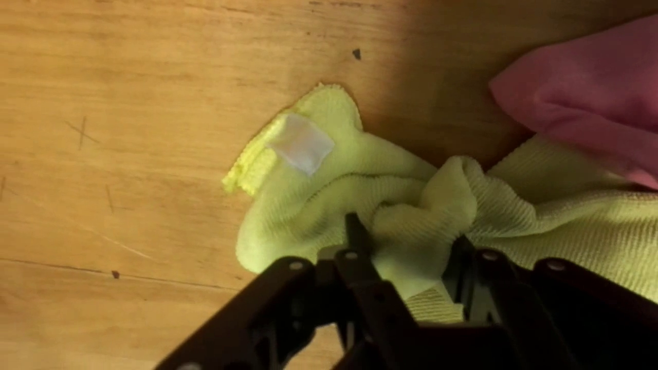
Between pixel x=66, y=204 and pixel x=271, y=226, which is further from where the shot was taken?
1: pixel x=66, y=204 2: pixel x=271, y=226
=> 1: pixel x=66, y=204
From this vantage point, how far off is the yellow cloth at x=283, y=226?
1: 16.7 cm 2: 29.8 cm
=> 1: 16.7 cm
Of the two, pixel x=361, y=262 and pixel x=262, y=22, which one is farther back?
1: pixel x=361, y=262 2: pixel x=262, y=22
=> 2: pixel x=262, y=22
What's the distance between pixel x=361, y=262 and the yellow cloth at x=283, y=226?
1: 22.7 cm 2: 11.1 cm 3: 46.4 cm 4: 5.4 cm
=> 4: 5.4 cm
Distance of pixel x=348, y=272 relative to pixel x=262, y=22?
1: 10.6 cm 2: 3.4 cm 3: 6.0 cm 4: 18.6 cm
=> 1: 10.6 cm
